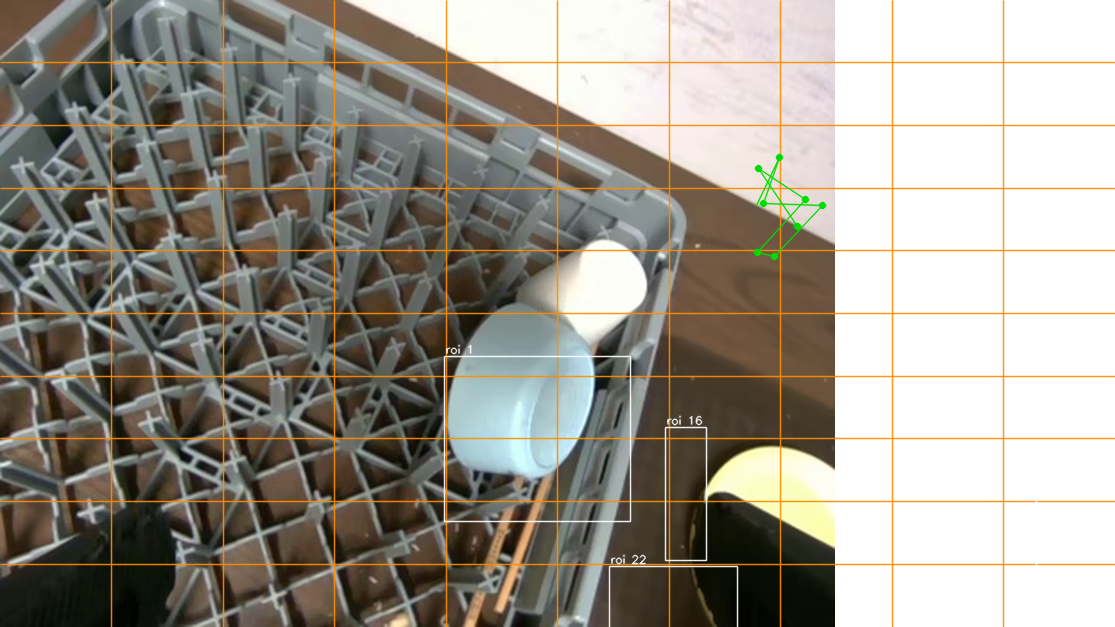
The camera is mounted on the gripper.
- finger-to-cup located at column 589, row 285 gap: 344 millimeters
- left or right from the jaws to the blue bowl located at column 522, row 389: Right
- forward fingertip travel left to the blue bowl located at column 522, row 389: 224 millimeters
